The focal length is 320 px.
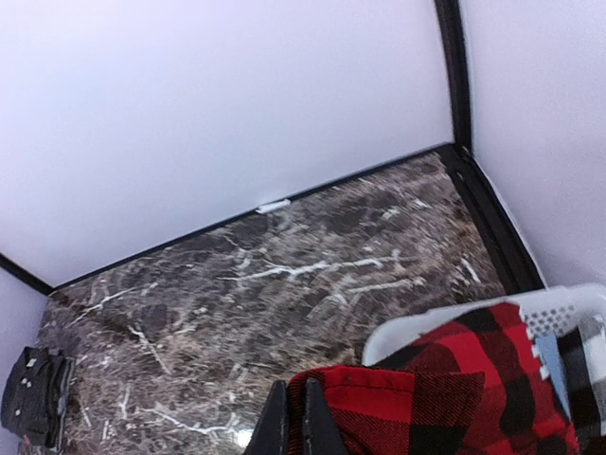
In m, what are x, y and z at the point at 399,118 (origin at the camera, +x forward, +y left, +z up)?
(0.505, -0.176, 0.184)

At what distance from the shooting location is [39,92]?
15.28 inches

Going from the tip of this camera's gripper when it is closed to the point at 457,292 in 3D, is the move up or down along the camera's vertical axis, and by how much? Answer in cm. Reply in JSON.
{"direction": "down", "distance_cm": 3.0}

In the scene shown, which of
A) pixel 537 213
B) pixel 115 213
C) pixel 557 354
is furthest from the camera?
pixel 115 213

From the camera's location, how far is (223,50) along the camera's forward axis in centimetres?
39.9

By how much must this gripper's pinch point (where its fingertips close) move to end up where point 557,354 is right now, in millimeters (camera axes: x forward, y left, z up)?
(136, -258, -72)

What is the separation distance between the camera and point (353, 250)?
474 mm

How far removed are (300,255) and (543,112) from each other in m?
0.393

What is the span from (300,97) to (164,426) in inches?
21.87

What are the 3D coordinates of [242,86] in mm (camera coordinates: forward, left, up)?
(446, 76, 209)

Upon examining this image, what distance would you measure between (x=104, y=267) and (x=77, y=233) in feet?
0.430

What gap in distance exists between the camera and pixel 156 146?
0.510 metres

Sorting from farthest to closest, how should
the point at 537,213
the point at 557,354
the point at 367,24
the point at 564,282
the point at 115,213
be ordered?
the point at 115,213
the point at 367,24
the point at 537,213
the point at 564,282
the point at 557,354

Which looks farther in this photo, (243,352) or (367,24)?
(243,352)

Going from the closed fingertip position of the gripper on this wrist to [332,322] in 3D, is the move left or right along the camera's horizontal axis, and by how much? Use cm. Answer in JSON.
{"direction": "right", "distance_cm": 5.1}

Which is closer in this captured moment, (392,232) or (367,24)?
(367,24)

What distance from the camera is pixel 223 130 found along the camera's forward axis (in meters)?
0.503

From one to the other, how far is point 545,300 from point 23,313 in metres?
1.180

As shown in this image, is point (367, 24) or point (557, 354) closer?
point (557, 354)

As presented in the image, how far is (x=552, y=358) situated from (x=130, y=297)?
720 millimetres

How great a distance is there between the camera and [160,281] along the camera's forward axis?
0.608 meters

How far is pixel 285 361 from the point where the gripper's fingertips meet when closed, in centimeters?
34.6

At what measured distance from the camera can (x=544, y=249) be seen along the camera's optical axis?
0.343m

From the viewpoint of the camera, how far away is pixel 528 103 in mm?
281

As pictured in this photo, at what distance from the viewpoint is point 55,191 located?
21.79 inches

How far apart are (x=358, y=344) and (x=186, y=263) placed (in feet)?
1.225

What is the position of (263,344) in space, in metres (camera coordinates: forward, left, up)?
(0.442, 0.044, -0.166)
